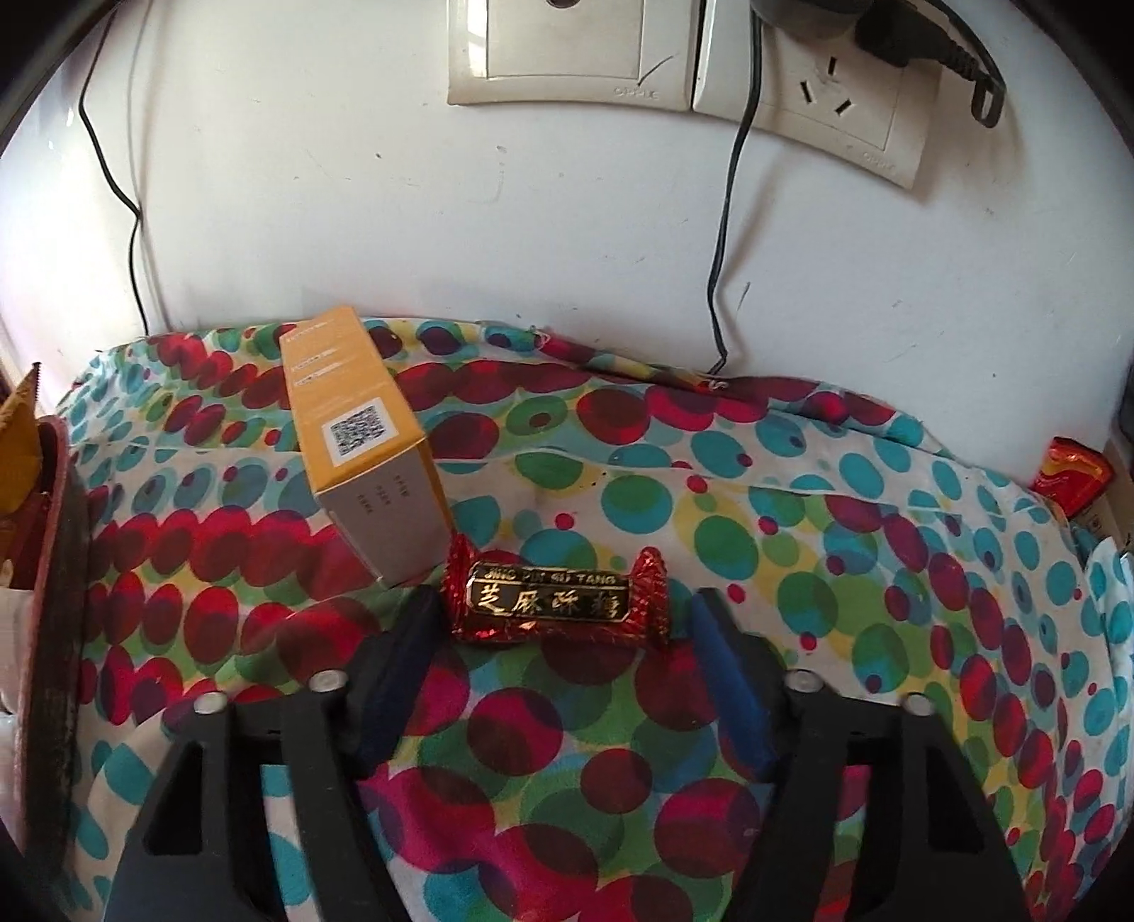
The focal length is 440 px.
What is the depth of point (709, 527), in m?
0.14
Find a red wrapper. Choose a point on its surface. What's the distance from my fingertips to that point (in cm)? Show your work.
Where the fingertips would meet: at (567, 601), depth ≈ 12.9 cm
Red wrapper: at (497, 603), depth ≈ 11.0 cm
Forward = object depth - fingertip depth = 11.0 - 12.9 = -1.9 cm
Right of the fingertips ≈ -1.8 cm
Down from the fingertips ≈ -0.5 cm
Straight-line distance = √(forward² + right² + down²) = √((-1.9)² + (-1.8)² + (-0.5)²) = 2.7 cm
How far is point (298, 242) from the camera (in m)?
0.14
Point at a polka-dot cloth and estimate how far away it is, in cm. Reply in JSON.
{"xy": [553, 782], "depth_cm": 9.3}
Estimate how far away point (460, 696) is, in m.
0.11
